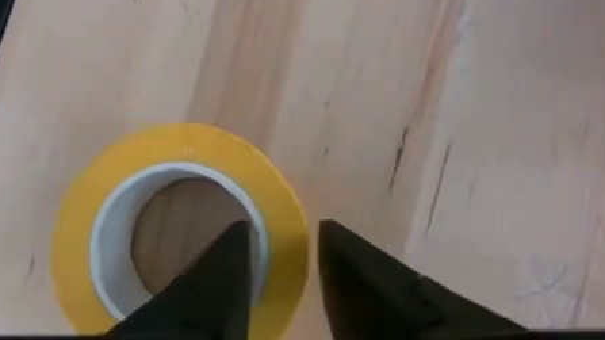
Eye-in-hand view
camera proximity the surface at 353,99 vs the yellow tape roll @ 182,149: The yellow tape roll @ 182,149
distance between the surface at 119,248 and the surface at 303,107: 0.06 metres
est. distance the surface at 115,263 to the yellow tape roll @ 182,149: 0.03 metres
